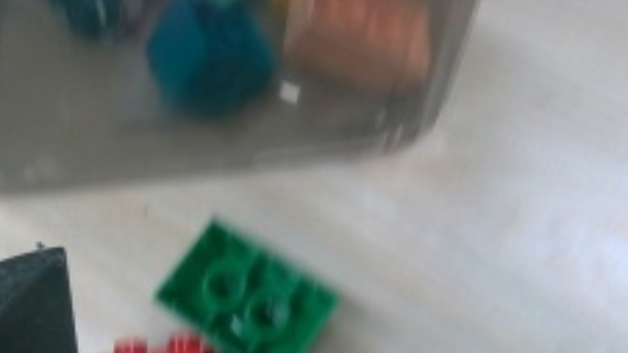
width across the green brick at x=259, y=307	46 mm
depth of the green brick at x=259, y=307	179 mm
